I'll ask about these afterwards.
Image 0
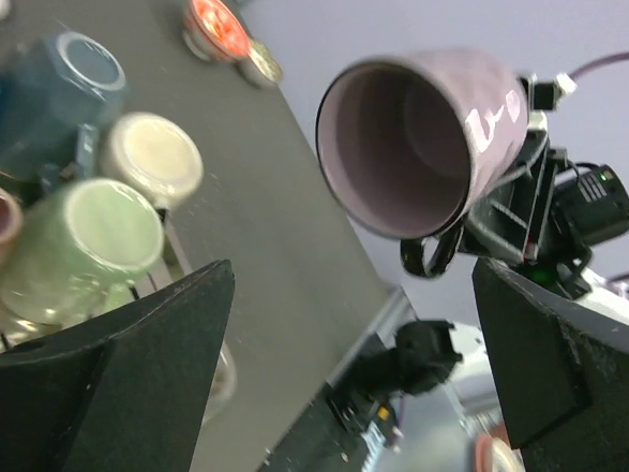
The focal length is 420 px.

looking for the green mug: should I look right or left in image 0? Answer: left
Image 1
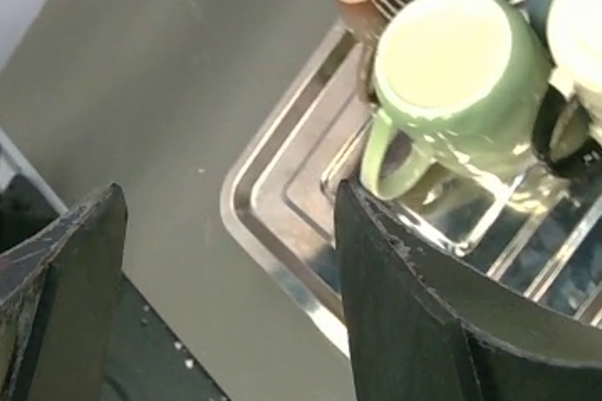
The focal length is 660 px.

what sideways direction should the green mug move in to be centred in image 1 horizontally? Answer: left
